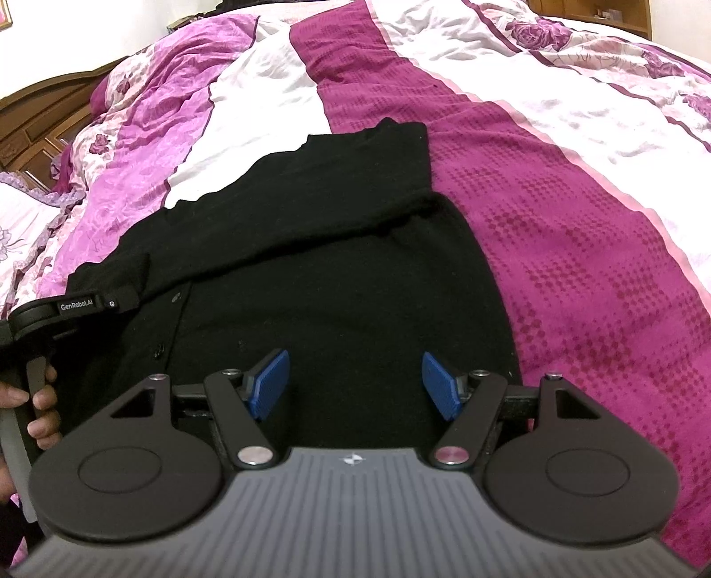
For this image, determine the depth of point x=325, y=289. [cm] 21.7 cm.
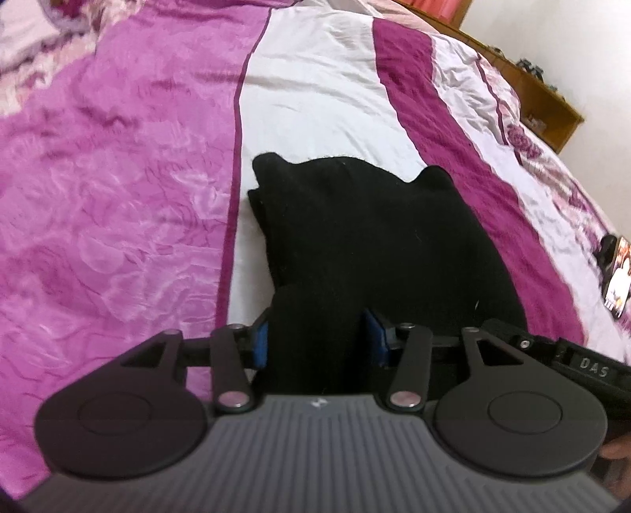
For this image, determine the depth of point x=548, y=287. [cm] 31.6 cm.
